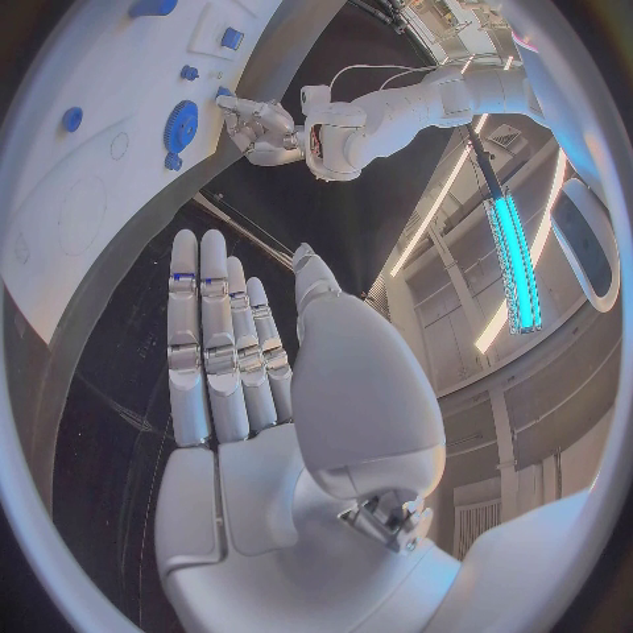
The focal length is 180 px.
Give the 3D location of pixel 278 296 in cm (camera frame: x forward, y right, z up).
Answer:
(93.8, -16.9, 8.5)

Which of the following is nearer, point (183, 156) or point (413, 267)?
point (183, 156)

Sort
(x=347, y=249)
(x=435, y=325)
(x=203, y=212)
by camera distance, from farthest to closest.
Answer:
(x=435, y=325) → (x=347, y=249) → (x=203, y=212)

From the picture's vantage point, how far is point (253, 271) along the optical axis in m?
0.881

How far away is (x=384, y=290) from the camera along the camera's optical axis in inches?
79.59

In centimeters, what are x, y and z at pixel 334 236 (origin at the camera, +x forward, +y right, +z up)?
(118.0, 16.5, 44.0)

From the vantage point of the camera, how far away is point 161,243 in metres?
0.632

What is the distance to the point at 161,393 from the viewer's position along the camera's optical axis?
1.706 ft

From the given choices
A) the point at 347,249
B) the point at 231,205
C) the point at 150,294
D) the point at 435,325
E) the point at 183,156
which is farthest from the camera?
the point at 435,325

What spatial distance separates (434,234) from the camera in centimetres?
224.0

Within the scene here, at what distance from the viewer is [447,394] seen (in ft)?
4.933

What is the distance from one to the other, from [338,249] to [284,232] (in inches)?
15.47

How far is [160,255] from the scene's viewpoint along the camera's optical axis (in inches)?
24.58

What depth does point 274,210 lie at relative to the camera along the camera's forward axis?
3.396 ft

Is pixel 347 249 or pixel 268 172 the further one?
pixel 347 249

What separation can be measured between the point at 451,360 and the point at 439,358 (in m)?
0.172

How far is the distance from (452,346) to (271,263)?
2.439 meters

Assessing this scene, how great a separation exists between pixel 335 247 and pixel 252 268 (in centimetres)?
61.2

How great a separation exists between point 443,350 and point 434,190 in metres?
2.697

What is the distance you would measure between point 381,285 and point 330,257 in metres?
1.055

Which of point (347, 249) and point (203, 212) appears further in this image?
point (347, 249)

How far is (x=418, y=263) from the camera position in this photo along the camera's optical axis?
8.998ft

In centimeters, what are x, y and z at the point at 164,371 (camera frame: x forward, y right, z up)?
(55.0, -57.9, -17.6)
